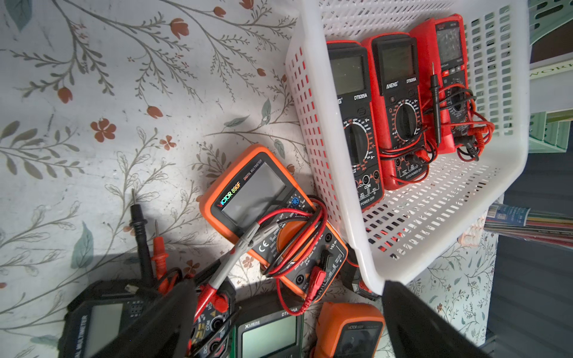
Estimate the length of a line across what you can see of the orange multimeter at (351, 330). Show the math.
Physical size ≈ 9.1 cm
Edge pixels: (315, 329), (382, 332)
Apparent size = sqrt((382 - 315)^2 + (332 - 329)^2) = 67 px
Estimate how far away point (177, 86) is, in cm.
18.2
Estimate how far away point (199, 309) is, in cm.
15.1
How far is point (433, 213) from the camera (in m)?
0.241
